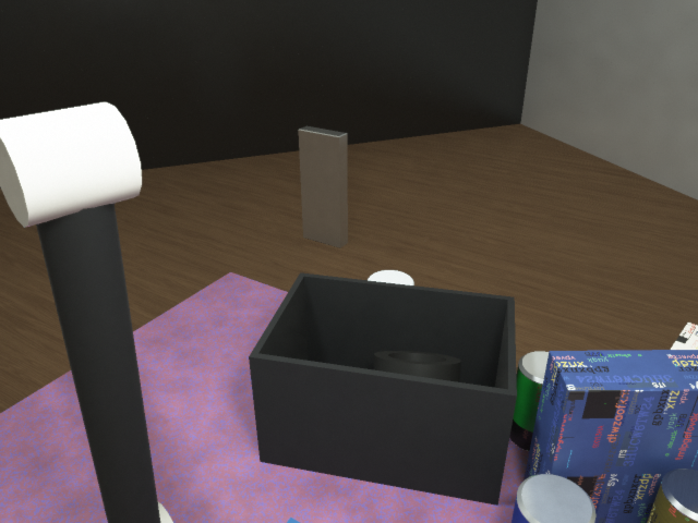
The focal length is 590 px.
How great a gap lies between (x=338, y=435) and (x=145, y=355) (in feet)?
1.339

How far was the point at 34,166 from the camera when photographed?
0.947 feet

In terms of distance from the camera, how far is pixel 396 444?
69.3 centimetres

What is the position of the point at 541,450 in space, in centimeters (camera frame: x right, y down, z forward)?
(20.9, 20.6, 64.2)

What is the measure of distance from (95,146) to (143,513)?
335mm

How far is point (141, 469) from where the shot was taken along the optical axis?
1.529 ft

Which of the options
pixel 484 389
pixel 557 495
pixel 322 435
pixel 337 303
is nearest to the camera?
pixel 557 495

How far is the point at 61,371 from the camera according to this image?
2.120 metres

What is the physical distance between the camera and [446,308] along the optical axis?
0.815m

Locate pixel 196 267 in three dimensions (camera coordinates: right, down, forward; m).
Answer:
(-0.716, 0.028, 2.782)

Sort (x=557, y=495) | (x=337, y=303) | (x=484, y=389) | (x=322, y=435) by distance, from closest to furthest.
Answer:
(x=557, y=495)
(x=484, y=389)
(x=322, y=435)
(x=337, y=303)

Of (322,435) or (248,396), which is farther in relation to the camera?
(248,396)

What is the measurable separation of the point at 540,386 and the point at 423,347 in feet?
0.611

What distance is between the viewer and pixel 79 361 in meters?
0.383

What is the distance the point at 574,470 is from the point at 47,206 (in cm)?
55.2

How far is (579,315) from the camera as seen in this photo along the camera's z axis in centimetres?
241.6

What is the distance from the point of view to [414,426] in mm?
674

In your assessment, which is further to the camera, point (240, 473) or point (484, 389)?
point (240, 473)

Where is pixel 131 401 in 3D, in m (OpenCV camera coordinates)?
(-0.155, 0.100, 0.421)

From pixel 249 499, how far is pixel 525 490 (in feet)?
1.069

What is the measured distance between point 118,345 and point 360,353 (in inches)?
21.00

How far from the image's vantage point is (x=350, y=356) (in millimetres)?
893
